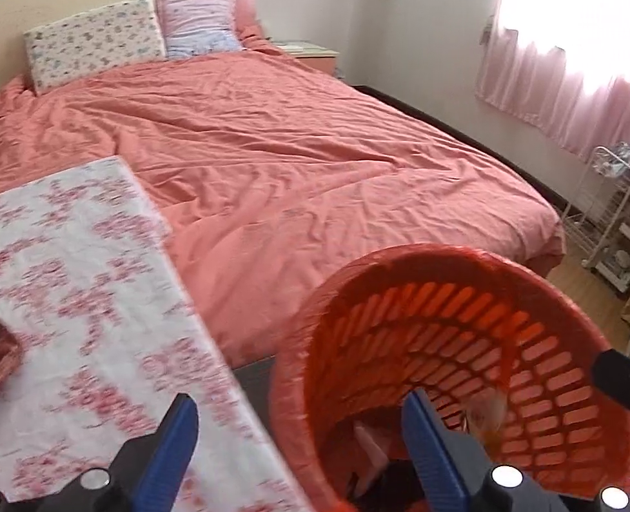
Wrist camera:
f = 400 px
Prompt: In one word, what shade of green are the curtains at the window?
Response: Pink

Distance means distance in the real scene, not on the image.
Prompt: Quick check: how far is pixel column 373, row 334 from pixel column 377, row 127?
Response: 40.0 inches

Prompt: How far is the orange slotted waste basket @ column 433, row 258 located from the salmon cover @ column 273, row 155?
Response: 29.6 inches

Prompt: camera-to-pixel column 360, row 173 minus camera-to-floral tablecloth @ column 78, row 270?
Response: 27.2 inches

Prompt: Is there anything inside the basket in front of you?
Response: Yes, a few items are at the bottom.

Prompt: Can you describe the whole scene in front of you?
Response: I'm in a bedroom with a large bed covered in wrinkled salmon-coloured bedding, with pillows at the far end and a bright curtained window on the right. Close to me are a surface with a white and red floral cover and a slotted plastic basket with a few things inside. A wire rack stands by the wall on the right.

